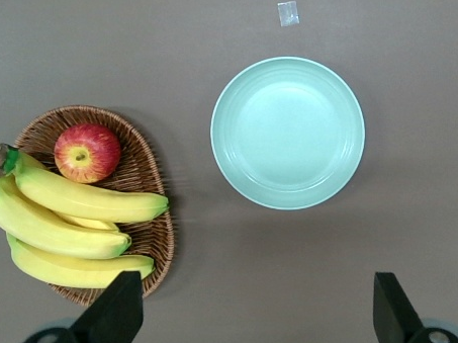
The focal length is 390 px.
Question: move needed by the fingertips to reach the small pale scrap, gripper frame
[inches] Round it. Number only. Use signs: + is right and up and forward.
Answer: 1, 7, 14

